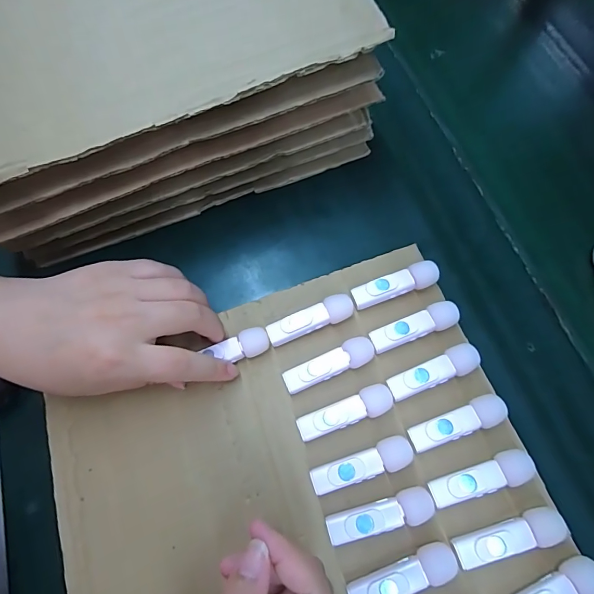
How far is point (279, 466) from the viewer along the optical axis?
0.265m

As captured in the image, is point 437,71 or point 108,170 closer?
point 108,170

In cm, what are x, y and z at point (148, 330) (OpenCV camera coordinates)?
(-8.8, 2.0, 23.8)

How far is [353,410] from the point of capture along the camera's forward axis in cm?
26.2

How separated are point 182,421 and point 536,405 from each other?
0.789 ft

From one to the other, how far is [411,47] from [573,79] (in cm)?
16.9

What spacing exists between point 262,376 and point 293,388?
2.7cm

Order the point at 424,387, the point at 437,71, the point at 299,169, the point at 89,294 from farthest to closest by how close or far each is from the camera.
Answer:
the point at 437,71
the point at 299,169
the point at 424,387
the point at 89,294

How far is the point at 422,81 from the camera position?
0.398 m

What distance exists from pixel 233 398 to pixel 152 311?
0.087 metres

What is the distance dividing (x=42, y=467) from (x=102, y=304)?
0.447 feet

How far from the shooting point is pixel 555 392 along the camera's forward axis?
27.3 cm

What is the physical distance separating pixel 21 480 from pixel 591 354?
0.414 metres

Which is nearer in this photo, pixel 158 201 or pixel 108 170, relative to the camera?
pixel 108 170

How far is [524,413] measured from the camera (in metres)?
0.263

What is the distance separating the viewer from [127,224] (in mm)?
318

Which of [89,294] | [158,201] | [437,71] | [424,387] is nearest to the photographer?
[89,294]

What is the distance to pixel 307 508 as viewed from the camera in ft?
0.827

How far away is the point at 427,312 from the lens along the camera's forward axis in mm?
282

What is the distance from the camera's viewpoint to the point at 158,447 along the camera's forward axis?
0.275 meters

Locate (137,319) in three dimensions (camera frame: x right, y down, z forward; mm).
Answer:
(-94, 13, 236)

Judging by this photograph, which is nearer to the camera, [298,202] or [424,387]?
[424,387]

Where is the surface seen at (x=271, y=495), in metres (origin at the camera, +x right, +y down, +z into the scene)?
(-0.017, 0.128, 0.258)
